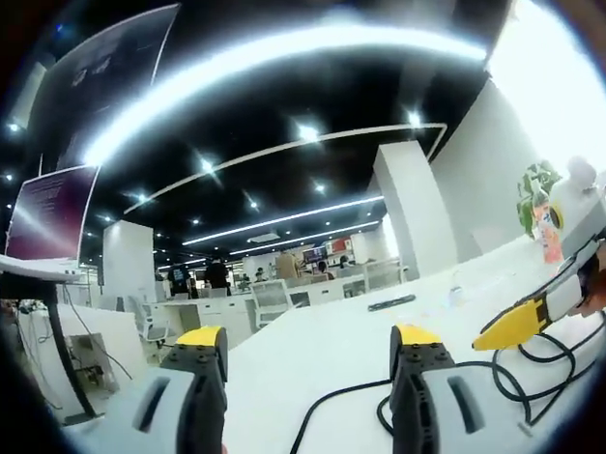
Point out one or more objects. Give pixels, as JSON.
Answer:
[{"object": "cable", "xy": [533, 376]}]

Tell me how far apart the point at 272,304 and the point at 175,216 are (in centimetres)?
336.0

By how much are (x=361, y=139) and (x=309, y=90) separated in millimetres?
1297

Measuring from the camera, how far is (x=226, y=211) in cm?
435.0

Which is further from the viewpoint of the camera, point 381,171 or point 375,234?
point 375,234

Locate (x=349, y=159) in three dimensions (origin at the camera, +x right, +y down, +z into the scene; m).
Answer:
(0.822, -1.200, 3.452)

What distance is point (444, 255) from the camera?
2217 millimetres

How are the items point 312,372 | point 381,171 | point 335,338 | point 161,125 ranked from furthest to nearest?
1. point 381,171
2. point 161,125
3. point 335,338
4. point 312,372

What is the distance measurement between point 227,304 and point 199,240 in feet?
10.396

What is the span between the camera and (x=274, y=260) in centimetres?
507.9

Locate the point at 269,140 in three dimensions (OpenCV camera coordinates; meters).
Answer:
(-0.495, -1.255, 2.764)

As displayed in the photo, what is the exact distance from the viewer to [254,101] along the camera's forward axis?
2067 millimetres

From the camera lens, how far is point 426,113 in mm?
2343

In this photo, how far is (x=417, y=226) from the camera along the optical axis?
94.45 inches

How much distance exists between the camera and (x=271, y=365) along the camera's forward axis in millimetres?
284

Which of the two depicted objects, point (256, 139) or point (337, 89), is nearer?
point (337, 89)

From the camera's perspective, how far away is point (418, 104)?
7.207ft

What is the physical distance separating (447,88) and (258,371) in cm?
335.2
